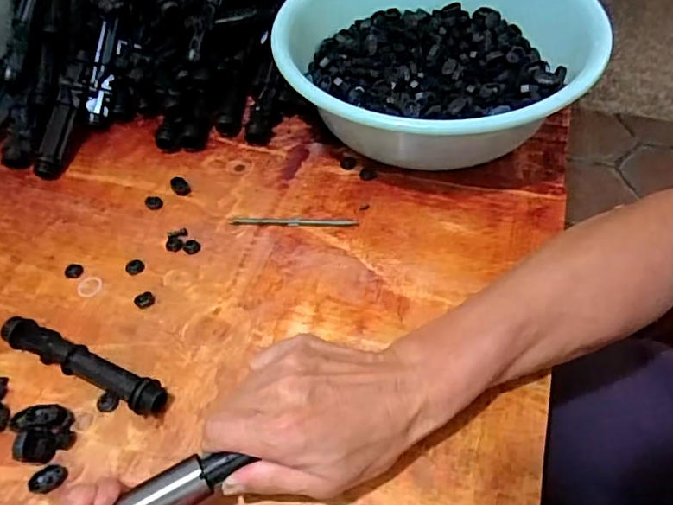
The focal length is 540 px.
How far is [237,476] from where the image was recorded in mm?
317

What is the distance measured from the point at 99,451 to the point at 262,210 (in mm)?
237

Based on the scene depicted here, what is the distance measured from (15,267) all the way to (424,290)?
35.5cm

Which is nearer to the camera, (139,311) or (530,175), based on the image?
(139,311)

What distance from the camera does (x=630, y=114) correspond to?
4.838 feet

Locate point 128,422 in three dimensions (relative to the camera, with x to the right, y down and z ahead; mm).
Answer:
(-147, 120, 380)

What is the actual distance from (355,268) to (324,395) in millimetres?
158

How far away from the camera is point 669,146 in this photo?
1356 millimetres

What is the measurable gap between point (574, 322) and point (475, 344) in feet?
0.233

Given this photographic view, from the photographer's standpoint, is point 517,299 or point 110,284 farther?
point 110,284

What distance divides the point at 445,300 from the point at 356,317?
0.238 ft

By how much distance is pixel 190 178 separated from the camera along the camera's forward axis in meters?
0.531

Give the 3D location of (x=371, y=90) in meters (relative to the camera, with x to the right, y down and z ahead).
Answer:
(0.034, -0.160, 0.533)

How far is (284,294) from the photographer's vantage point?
44.0 centimetres

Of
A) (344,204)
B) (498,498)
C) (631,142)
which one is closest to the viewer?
(498,498)

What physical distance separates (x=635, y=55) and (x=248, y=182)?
1560 mm

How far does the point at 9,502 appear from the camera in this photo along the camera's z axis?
0.355 meters

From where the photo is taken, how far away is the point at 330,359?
1.102ft

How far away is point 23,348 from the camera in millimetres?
415

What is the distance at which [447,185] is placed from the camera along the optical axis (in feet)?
1.656

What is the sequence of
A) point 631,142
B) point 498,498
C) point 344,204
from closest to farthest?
point 498,498 < point 344,204 < point 631,142

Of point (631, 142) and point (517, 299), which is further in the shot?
point (631, 142)

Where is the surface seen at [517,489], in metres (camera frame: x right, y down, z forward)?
(0.114, 0.149, 0.342)
